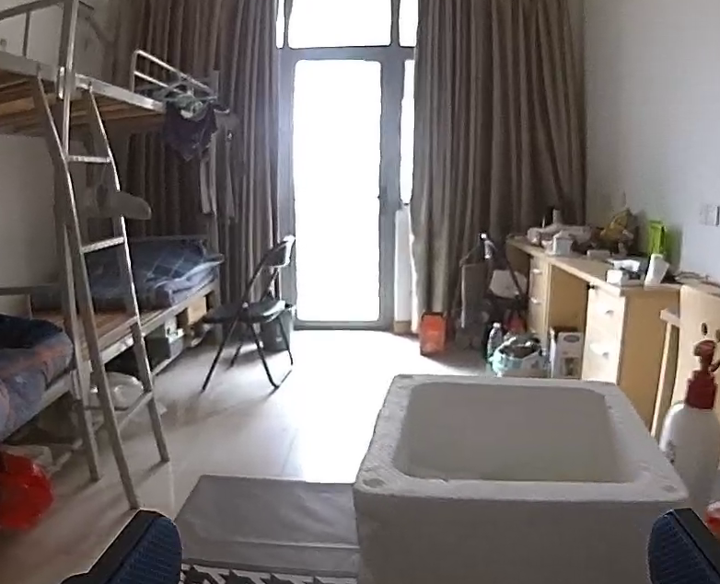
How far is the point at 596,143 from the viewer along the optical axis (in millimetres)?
3435

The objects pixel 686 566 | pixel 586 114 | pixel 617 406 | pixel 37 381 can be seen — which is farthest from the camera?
pixel 586 114

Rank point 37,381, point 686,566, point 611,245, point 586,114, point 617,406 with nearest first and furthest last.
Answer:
point 686,566 < point 617,406 < point 37,381 < point 611,245 < point 586,114

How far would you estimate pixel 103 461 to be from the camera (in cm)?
205.5

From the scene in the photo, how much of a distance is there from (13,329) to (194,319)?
1.730 metres

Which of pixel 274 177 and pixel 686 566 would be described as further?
pixel 274 177

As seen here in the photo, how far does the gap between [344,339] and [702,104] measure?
8.597 feet

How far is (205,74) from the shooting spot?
365.8 centimetres

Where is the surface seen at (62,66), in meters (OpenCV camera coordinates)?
(-1.045, -0.803, 1.675)

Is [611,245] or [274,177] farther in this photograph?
[274,177]

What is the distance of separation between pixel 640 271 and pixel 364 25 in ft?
9.259

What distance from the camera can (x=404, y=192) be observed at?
3.922 metres

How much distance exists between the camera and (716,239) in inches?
79.58

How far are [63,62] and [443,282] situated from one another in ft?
9.121

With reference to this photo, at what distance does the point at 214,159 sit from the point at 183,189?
18.98 inches

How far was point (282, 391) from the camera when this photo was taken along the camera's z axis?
290.7 cm

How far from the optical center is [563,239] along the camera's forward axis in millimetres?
2775

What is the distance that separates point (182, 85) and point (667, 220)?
2668mm

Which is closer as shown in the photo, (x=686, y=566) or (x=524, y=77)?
(x=686, y=566)

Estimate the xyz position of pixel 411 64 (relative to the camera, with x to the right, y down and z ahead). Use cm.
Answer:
(33.1, -161.0, 377.1)

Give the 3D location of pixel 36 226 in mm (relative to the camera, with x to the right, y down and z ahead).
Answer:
(-1969, -437, 3038)

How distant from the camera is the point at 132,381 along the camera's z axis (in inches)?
88.80

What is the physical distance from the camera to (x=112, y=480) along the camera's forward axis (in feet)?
6.277
